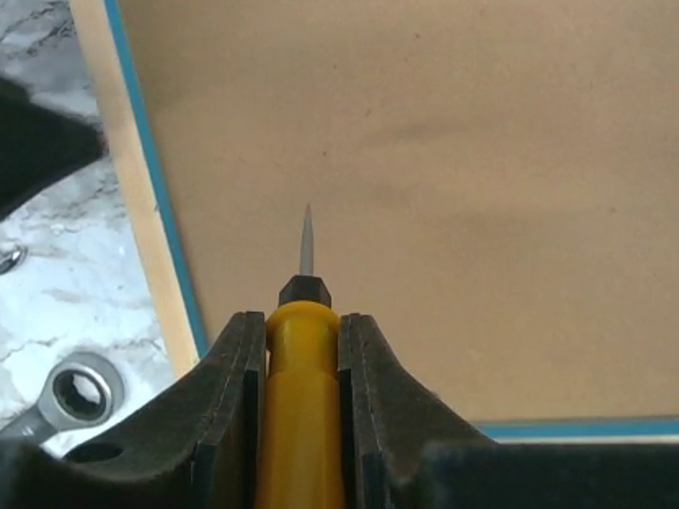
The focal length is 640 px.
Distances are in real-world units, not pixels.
d(the spot at pixel 292,235, the spot at pixel 181,359) ... 7.4 cm
farthest of the spot at pixel 224,459 and the spot at pixel 90,349 ... the spot at pixel 90,349
depth order the spot at pixel 420,389 vs the spot at pixel 181,359 - farther ... the spot at pixel 181,359
